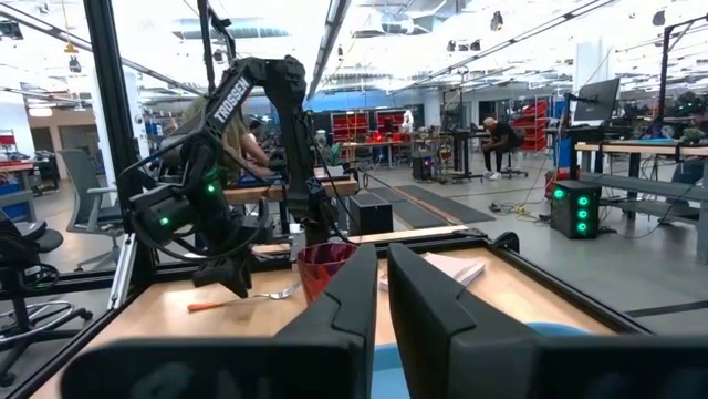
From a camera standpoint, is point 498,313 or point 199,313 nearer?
point 498,313

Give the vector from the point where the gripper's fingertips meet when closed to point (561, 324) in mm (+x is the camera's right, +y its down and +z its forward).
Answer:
(242, 136, 325)

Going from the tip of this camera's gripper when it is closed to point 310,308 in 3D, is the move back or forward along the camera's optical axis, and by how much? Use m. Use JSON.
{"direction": "back", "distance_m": 0.046}

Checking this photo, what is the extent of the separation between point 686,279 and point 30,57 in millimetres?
6512

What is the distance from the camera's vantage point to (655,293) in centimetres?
212.2

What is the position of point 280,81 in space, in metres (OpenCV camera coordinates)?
(-0.129, -0.203, 0.637)

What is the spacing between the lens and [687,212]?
2.890m

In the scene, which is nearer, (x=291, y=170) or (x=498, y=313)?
(x=498, y=313)

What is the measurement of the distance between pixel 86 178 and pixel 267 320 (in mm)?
3058

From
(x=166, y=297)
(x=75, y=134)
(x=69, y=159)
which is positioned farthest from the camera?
(x=75, y=134)

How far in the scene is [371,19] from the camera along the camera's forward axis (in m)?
4.944

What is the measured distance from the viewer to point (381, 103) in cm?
537.6

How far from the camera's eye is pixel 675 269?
2381 mm

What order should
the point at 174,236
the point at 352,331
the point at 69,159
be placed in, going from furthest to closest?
1. the point at 69,159
2. the point at 174,236
3. the point at 352,331

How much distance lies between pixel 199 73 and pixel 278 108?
4.780 meters

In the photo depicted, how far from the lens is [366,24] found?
496.4 cm

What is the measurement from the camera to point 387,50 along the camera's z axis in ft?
16.982

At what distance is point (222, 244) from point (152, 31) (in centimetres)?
499.1

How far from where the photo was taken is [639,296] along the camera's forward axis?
2.096m

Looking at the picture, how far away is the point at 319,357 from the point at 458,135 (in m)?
5.498

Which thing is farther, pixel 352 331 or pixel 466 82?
pixel 466 82

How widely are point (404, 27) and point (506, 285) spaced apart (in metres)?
5.064

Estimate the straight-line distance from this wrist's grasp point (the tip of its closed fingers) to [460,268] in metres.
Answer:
0.574

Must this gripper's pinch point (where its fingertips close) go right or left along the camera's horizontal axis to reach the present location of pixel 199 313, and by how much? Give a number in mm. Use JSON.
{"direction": "left", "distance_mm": 262}

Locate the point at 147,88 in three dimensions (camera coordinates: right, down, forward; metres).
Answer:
(-2.681, -1.409, 4.668)

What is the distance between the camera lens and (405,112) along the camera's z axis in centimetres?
531.1

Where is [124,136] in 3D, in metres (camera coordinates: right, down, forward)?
(-0.431, -0.112, 0.673)
